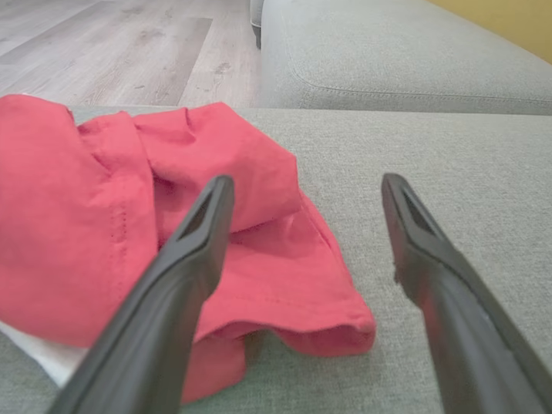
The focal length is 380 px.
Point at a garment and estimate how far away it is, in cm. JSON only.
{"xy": [36, 229], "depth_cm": 13.5}
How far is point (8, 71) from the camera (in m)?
1.265
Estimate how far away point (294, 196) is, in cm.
17.9
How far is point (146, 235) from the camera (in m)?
0.139
